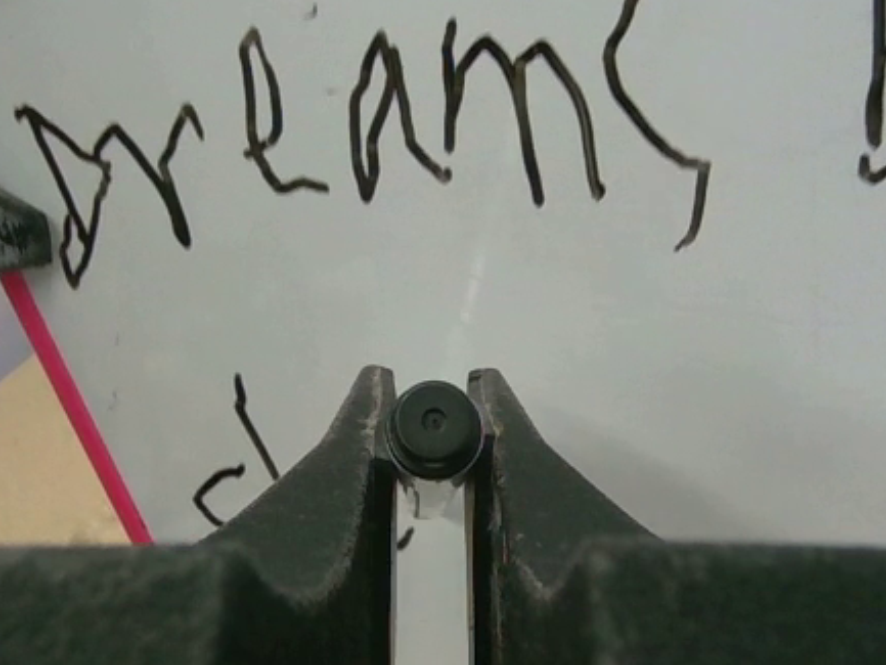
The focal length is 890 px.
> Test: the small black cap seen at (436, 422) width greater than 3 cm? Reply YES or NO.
NO
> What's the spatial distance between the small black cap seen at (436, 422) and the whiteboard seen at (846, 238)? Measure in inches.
About 4.4 in, straight-line.
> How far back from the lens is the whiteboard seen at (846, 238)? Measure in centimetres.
Its depth is about 18.5 cm.
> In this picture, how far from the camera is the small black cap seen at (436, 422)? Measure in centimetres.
About 12.0 cm.
